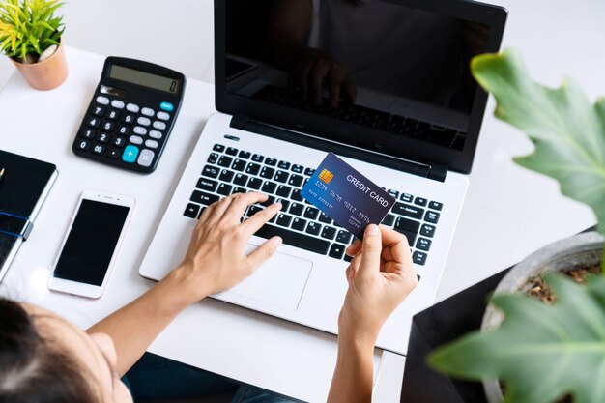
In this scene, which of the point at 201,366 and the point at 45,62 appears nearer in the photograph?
the point at 201,366

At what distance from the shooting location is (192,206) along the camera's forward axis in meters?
1.07

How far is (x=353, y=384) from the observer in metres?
0.84

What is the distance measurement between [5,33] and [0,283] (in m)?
0.39

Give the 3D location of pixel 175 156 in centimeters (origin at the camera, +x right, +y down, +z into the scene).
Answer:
(-21, -8, 113)

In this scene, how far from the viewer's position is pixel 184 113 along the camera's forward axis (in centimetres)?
117

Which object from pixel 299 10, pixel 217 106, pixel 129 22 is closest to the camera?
pixel 299 10

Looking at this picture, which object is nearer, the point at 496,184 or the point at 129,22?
the point at 496,184

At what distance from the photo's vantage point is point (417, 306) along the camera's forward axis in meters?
0.96

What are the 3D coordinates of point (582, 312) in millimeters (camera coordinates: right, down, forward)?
(144, 57, 348)

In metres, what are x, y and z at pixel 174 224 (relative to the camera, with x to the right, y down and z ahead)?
(-0.20, 0.04, 1.06)

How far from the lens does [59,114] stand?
117 cm

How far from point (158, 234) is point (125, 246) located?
57 mm

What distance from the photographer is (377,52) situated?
95cm

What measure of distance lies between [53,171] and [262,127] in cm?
34

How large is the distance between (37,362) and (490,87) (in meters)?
0.51

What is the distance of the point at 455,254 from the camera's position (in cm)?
114

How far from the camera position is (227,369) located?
951mm

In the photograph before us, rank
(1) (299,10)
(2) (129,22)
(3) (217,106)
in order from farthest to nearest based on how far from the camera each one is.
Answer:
1. (2) (129,22)
2. (3) (217,106)
3. (1) (299,10)

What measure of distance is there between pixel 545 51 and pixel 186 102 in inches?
28.3

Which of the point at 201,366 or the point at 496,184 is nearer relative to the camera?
the point at 201,366

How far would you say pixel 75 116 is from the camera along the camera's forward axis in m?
1.17

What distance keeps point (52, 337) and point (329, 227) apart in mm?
443
